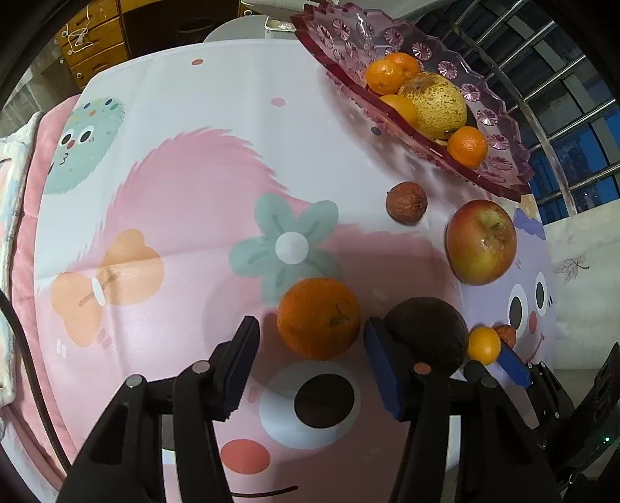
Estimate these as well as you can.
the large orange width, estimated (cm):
4.3
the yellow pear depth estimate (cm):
14.1
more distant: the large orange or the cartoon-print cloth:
cartoon-print cloth
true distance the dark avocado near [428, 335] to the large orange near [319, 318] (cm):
5.8
